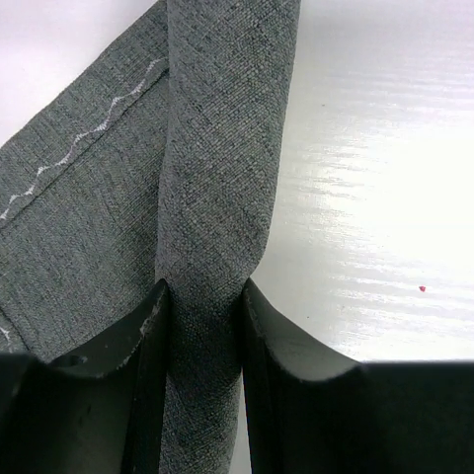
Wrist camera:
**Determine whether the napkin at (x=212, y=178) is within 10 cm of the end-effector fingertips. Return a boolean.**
True

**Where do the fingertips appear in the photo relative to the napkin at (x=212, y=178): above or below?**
Below

